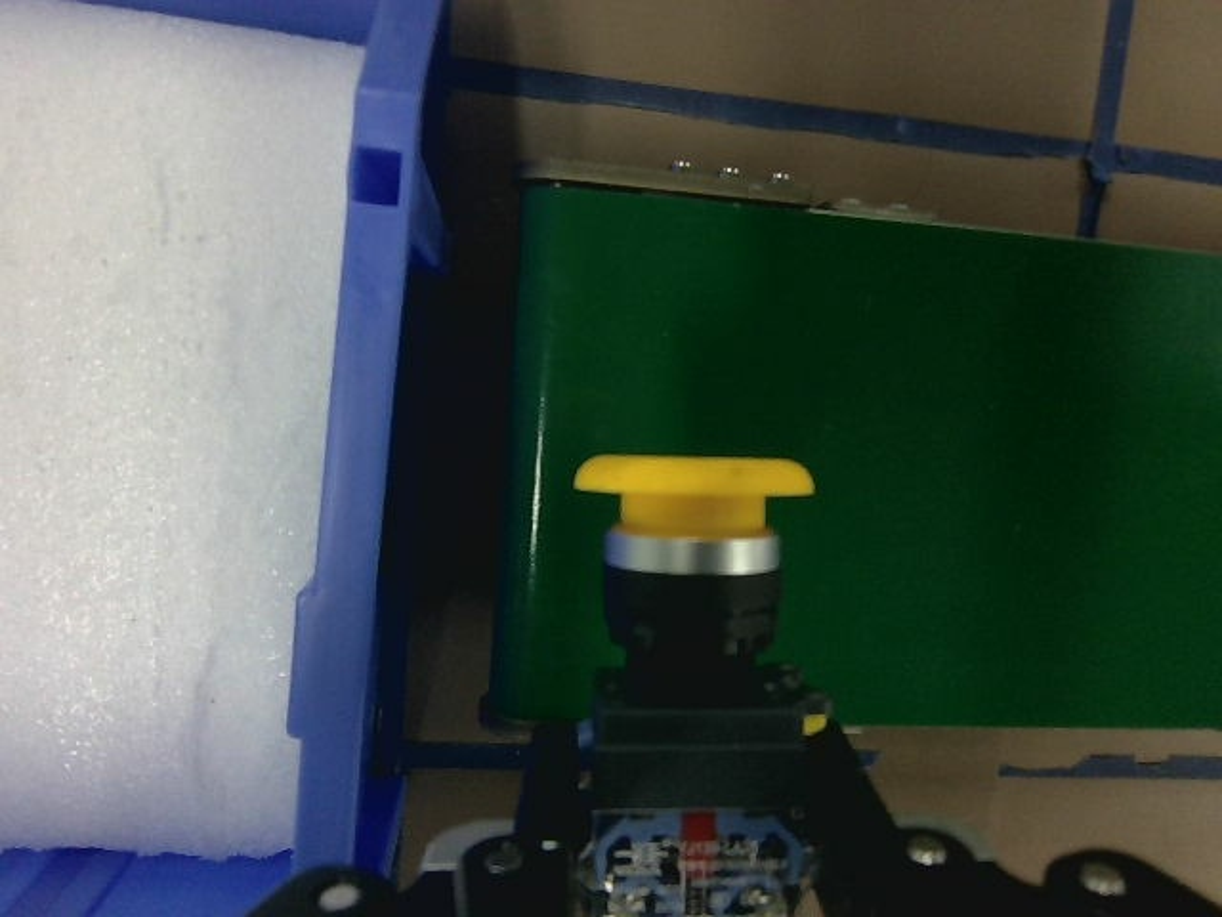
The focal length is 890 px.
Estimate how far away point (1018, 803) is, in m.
0.359
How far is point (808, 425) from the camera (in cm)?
25.3
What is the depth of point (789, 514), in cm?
25.5
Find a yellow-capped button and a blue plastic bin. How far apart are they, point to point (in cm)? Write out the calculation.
Yellow-capped button: pixel (673, 495), depth ~ 13.9 cm
Blue plastic bin: pixel (350, 807), depth ~ 17.7 cm
Difference in the image plane ~ 8.9 cm
Depth difference = 17.7 - 13.9 = 3.8 cm
Distance = sqrt(difference in the image plane**2 + depth difference**2) = sqrt(8.9**2 + 3.8**2) = 9.7 cm
